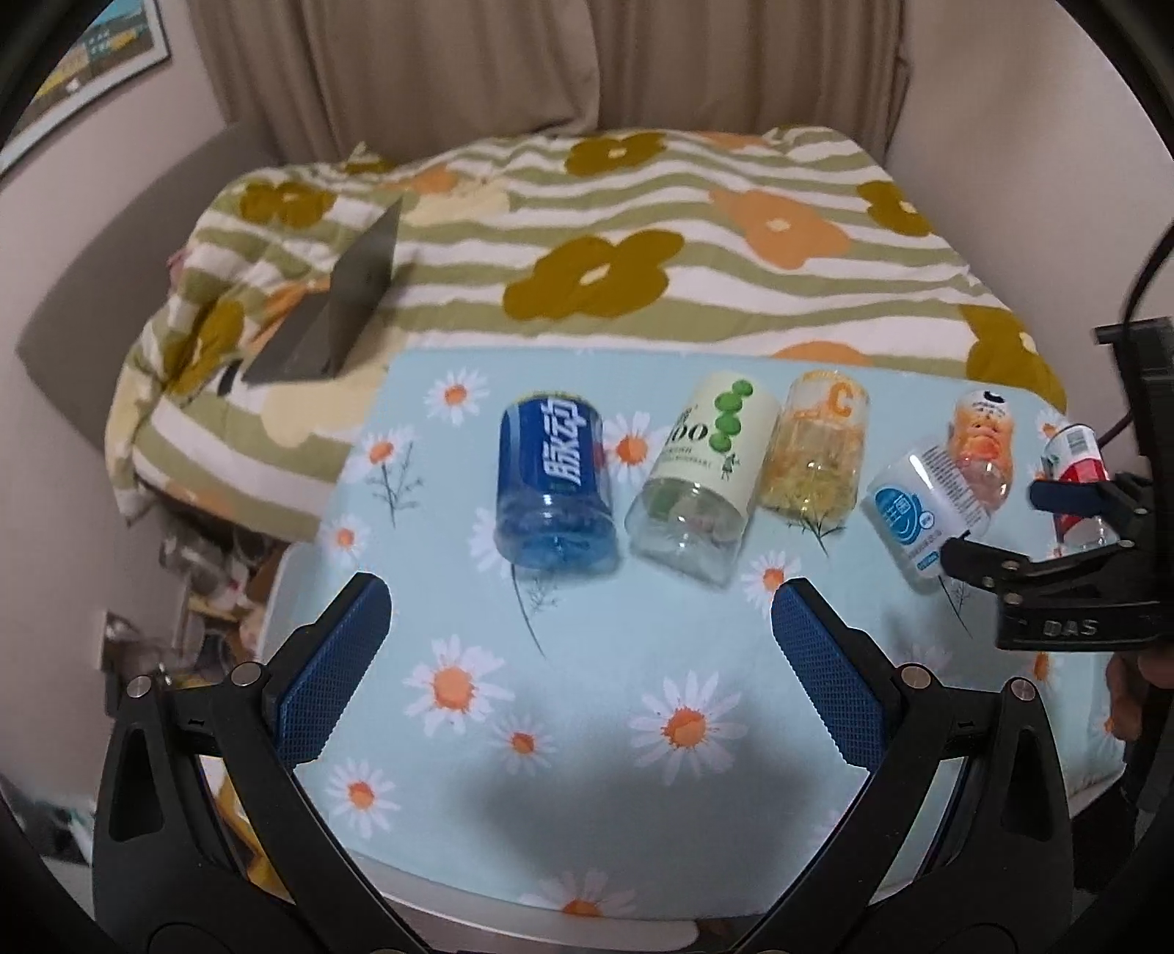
### For an arm entering from the right edge of the camera's view, which of the laptop or the plastic bottle at pixel (687, 521) is first in line?
The plastic bottle

### If the plastic bottle at pixel (687, 521) and the laptop swapped places, would the plastic bottle at pixel (687, 521) look bigger to the camera afterward?
No

### Under the rule 'ignore the plastic bottle at pixel (687, 521) unless it is the nearer of it and the laptop to the lens', is the plastic bottle at pixel (687, 521) ignored?
No

### If the laptop and the plastic bottle at pixel (687, 521) are sorted by x with reverse=True, which ends up last, the laptop or the plastic bottle at pixel (687, 521)?
The laptop

